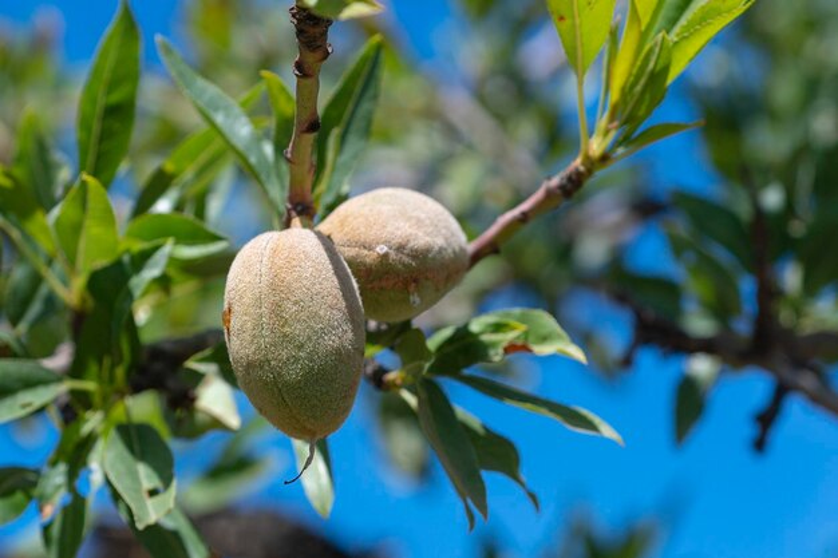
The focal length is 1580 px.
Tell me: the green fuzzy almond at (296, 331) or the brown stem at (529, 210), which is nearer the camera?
Looks like the green fuzzy almond.
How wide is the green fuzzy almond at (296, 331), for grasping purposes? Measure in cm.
Somewhere near 2.5 cm.
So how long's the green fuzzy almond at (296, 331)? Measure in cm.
Estimated 3.7 cm.
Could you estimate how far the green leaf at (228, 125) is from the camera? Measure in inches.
The camera is 13.4 in from the green leaf at (228, 125).
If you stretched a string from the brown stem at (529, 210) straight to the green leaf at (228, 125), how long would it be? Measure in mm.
Around 68 mm, point to point.
